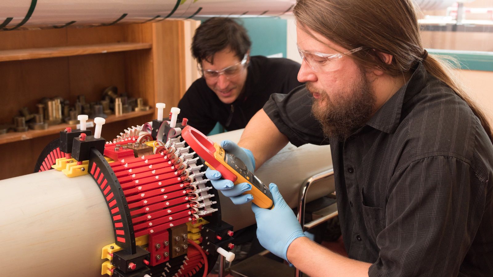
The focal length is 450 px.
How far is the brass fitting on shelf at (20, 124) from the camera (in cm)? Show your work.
Opposite edges: (21, 116), (21, 131)
Actual span ≈ 7.5 cm
Span in pixels = 131 - 116 = 15 px
Depth = focal length * actual span / span in pixels = 450 * 7.5 / 15 = 225.0 cm
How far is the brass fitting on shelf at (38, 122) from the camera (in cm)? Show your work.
Opposite edges: (29, 123), (47, 123)
Actual span ≈ 8.6 cm
Span in pixels = 47 - 29 = 18 px
Depth = focal length * actual span / span in pixels = 450 * 8.6 / 18 = 215.0 cm
